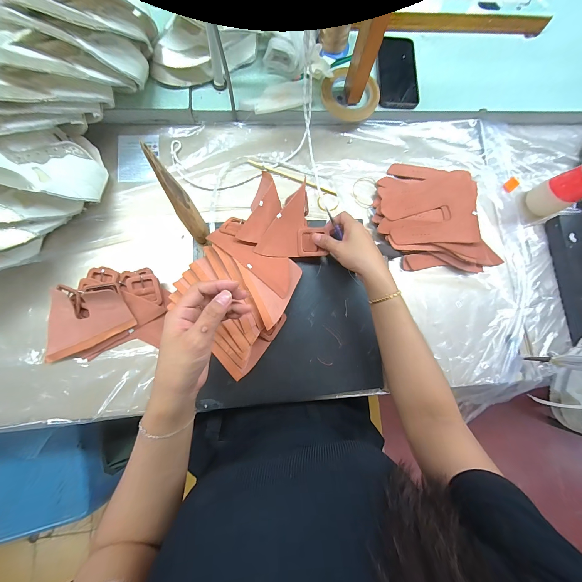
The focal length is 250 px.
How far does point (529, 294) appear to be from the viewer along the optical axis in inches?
19.21

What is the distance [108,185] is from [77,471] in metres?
0.67

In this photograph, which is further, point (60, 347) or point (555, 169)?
point (555, 169)

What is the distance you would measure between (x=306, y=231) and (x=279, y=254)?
0.196 feet

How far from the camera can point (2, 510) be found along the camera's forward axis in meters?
0.57

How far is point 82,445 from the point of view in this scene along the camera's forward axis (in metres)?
0.62

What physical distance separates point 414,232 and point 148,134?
21.34 inches

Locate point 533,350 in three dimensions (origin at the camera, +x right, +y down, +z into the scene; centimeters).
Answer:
(44.3, 10.9, 46.6)

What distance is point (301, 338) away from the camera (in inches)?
16.83

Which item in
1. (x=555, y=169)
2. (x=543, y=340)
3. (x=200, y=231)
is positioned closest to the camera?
(x=200, y=231)

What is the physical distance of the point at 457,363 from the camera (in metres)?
0.46

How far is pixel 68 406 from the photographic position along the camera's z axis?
40.7 centimetres

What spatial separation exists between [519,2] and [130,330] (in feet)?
3.35

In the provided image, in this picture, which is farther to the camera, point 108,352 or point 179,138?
point 179,138

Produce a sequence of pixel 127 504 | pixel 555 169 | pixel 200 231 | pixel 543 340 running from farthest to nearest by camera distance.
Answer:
pixel 555 169 → pixel 543 340 → pixel 200 231 → pixel 127 504

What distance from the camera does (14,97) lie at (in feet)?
1.05

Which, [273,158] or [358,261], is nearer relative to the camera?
[358,261]

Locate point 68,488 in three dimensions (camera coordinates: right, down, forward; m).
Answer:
(-0.531, 0.472, 0.609)

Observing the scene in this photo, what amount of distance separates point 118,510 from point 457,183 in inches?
27.53

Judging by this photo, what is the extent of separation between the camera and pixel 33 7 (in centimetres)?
31.6

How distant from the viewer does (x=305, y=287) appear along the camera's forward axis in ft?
1.45

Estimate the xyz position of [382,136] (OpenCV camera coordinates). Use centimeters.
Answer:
(18.7, -31.7, 52.2)

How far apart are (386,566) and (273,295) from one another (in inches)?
11.55
